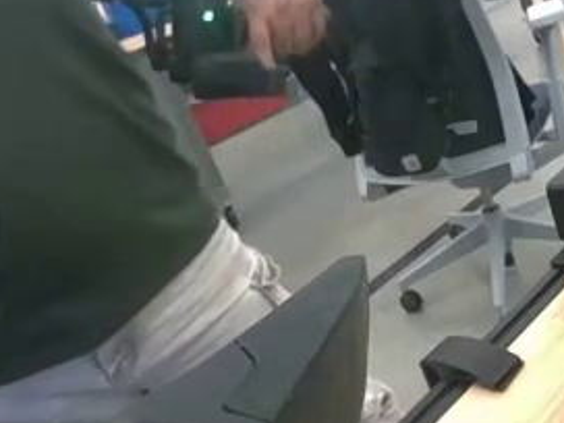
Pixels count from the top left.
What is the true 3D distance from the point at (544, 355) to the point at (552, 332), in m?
0.019 m

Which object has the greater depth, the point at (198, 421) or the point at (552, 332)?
The point at (552, 332)

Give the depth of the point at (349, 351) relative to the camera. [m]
0.086 m

